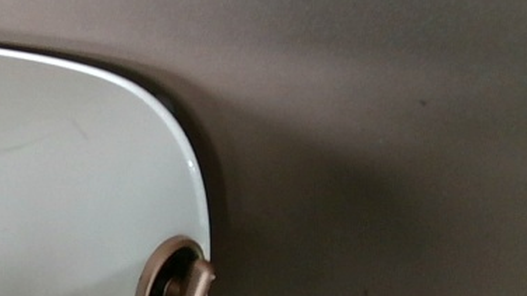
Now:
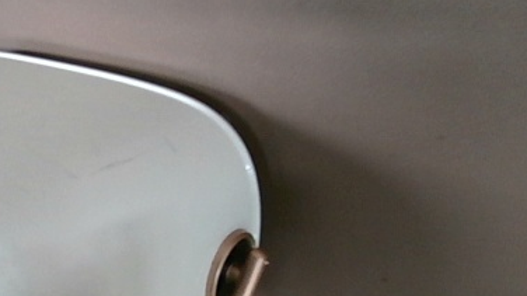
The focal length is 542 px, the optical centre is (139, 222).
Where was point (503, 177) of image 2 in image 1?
[510, 156]
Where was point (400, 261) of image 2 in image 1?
[383, 273]
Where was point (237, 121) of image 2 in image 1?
[178, 104]
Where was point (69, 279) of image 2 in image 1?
out of view
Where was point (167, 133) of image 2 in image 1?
[78, 116]
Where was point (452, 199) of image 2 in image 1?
[443, 190]
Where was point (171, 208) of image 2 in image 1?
[73, 207]
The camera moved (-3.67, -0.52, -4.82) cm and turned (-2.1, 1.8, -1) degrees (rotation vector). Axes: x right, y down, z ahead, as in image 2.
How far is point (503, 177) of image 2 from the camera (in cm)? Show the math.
Same point in image 1: (510, 156)
Lens distortion: too large to triangulate
Estimated depth ≈ 19.6 cm
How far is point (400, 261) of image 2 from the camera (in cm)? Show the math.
Same point in image 1: (383, 273)
Lens distortion: small
Corrected for the turn = (383, 273) rotated by (2.1, -1.8, 1) degrees = (361, 256)
Shift in x = 361 − 400 = -39 px
Pixels from centre = 361 − 139 = 222 px
Depth = (focal length × move right − pixels from centre × move ahead) / shift = (542 × (-3.67) − 222 × (-4.82)) / (-39) = (-1989.14 − (-1070.04)) / (-39) = -919.1 / (-39) = 23.6 cm
